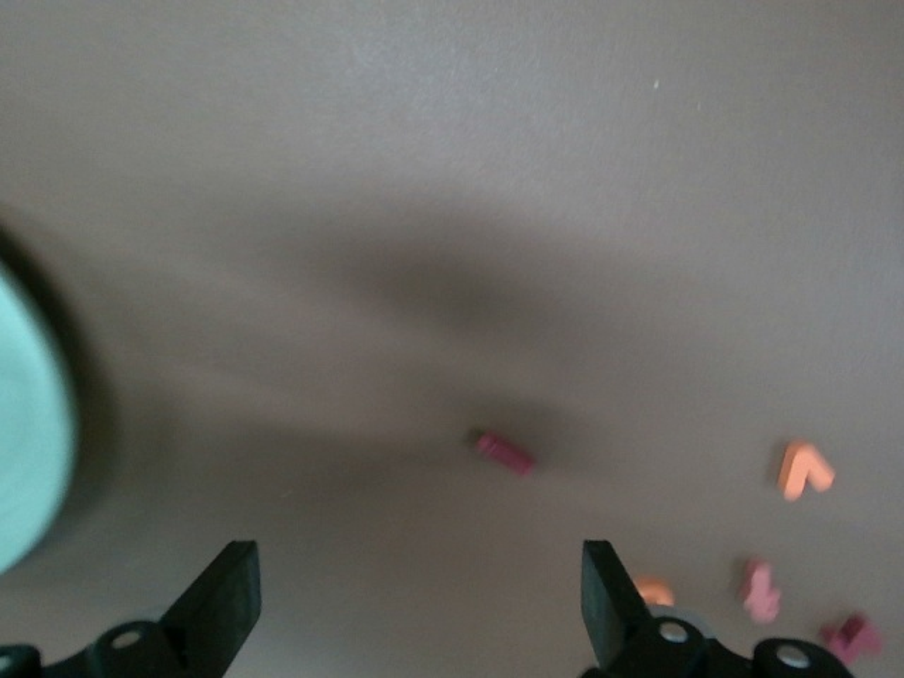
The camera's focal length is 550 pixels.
Q: Sideways, where's the green plate located at (26, 424) compared to the fingertips in centimeters? Round it.
A: To be in line with the green plate located at (26, 424), the fingertips should slide 17cm left.
Q: How far must the end effector move forward until its tips are level with the green plate located at (26, 424) in centimeters? Round it.
A: Measured along the approach axis, the fingertips are short of the green plate located at (26, 424) by 6cm.
Q: Along the gripper frame's vertical axis, how far is the green plate located at (26, 424) from where the gripper points in centimeters? Round it.
A: In the end effector's frame, the green plate located at (26, 424)'s up/down displacement from the approach line is 2cm up.
